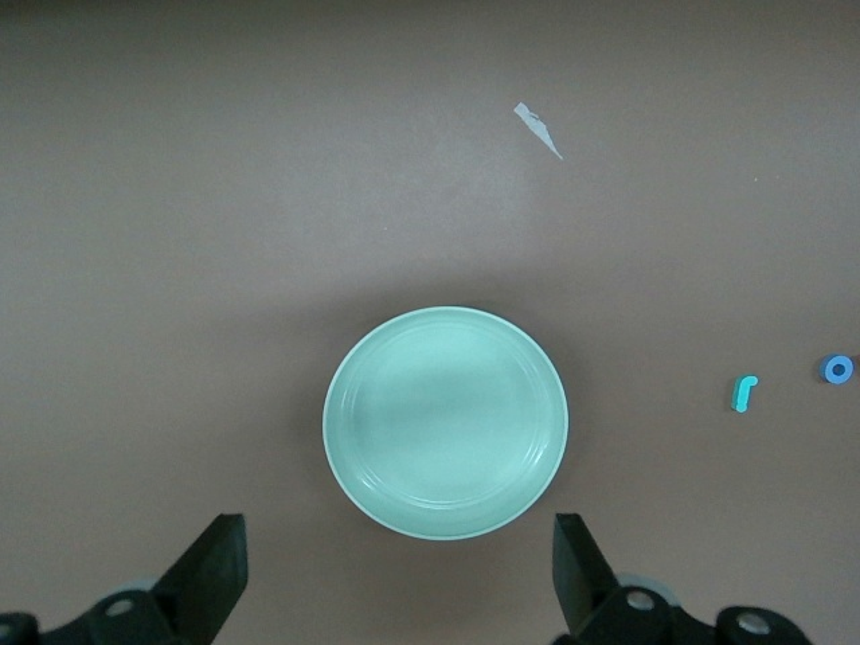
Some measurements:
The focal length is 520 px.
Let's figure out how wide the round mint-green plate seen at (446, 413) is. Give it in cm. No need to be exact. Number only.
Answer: 20
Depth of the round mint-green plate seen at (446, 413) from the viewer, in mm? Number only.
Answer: 441
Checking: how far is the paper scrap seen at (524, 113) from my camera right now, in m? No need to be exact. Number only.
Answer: 0.40
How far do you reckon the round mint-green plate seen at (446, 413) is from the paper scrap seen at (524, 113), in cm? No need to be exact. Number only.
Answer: 25
